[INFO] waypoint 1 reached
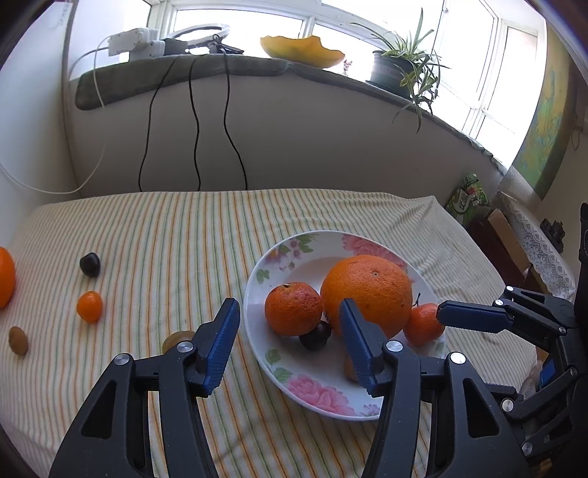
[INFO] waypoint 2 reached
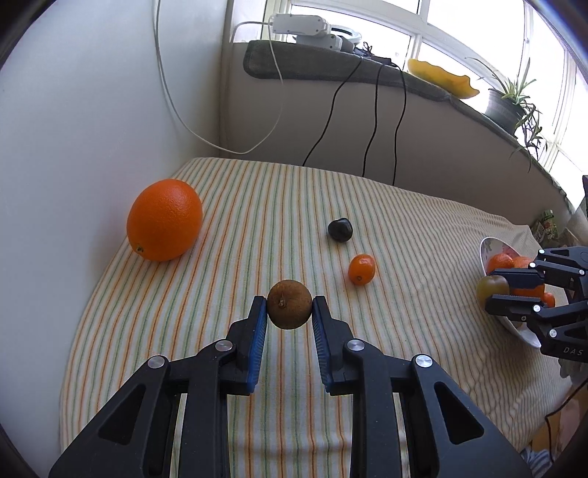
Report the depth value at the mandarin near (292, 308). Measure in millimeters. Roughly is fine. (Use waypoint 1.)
133 mm

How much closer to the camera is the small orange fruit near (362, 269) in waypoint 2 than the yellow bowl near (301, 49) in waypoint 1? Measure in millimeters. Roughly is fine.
122 mm

